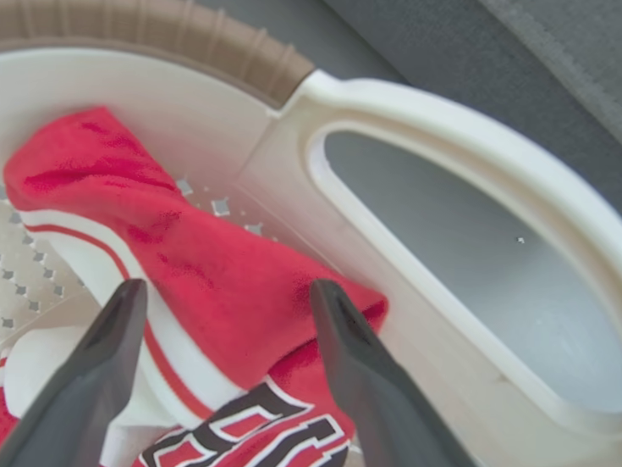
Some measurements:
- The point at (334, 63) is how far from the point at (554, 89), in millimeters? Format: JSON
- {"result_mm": 140}
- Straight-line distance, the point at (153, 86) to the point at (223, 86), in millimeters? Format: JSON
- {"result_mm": 18}
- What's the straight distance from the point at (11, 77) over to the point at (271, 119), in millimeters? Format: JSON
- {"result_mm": 60}
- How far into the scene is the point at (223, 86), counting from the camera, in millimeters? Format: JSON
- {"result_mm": 89}
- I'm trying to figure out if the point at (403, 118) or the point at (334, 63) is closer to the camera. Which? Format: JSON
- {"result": "point at (403, 118)"}
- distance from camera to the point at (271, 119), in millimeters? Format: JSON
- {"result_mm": 93}
